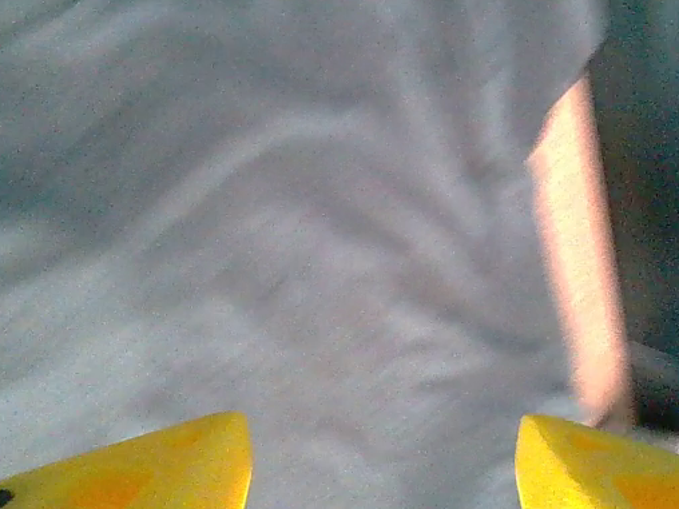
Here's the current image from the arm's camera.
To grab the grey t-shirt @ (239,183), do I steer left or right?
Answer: Left.
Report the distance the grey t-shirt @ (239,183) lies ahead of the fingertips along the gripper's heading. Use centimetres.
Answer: 15.8 cm.
